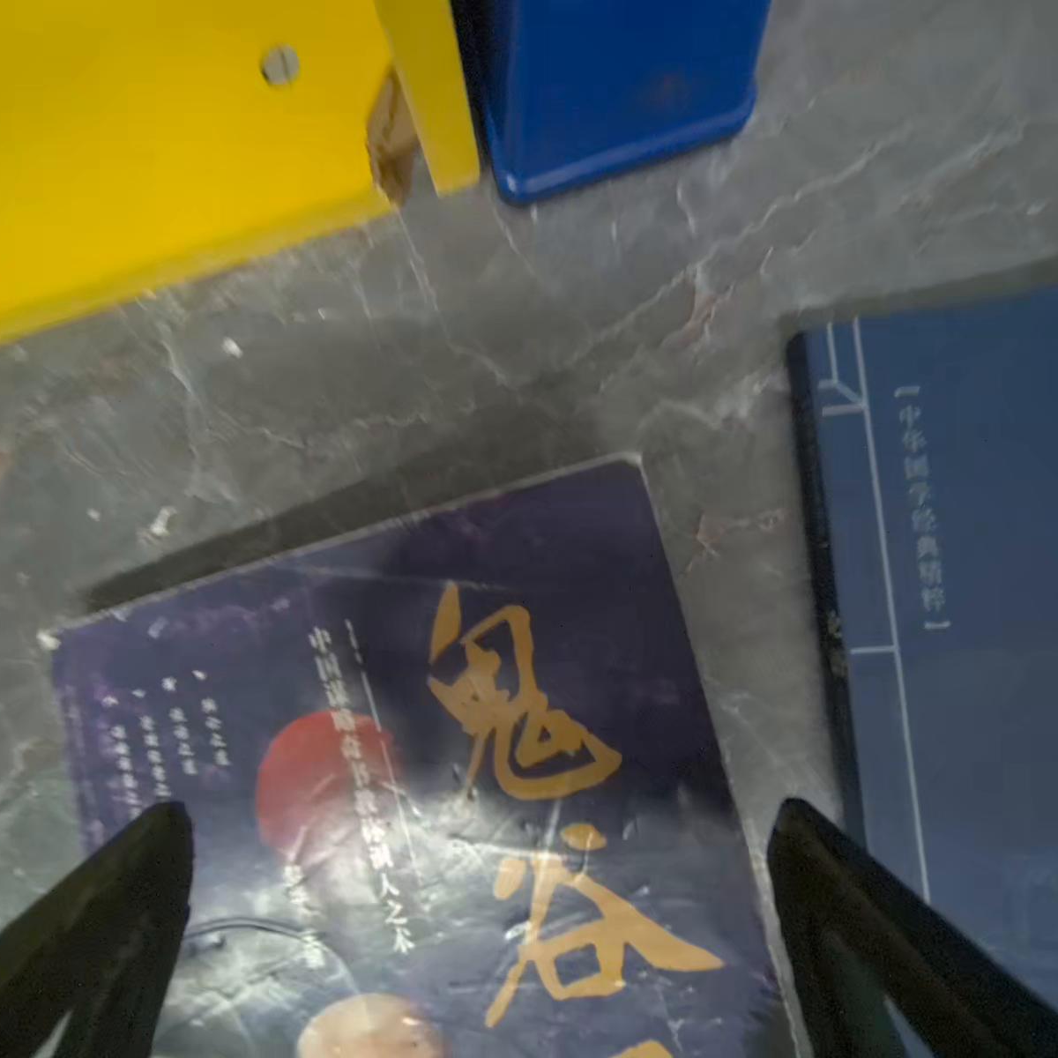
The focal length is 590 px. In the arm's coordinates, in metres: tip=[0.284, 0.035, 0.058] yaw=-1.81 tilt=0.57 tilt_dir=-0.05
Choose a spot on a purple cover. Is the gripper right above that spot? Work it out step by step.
Purple cover: at (415, 707)
Where the gripper would land: (501, 787)
Gap right in the picture: about -0.019 m
Gap up in the picture: about 0.015 m
Picture right, in the arm's axes = (cos(yaw), sin(yaw)) = (cos(-1.81), sin(-1.81)) = (-0.237, -0.972)
Picture up, in the arm's axes = (-sin(yaw), cos(yaw)) = (0.972, -0.237)
Move = gap right * picture right + gap up * picture up = -0.019 * (-0.237, -0.972) + 0.015 * (0.972, -0.237) = (0.019, 0.015) m
Goal = tip + move = (0.284, 0.035) + (0.019, 0.015) = (0.303, 0.050) m
Distance to move = sqrt(0.019^2 + 0.015^2) = 0.024 m
Lined up (within 0.02 m)? 0.024 >= 0.02, so no
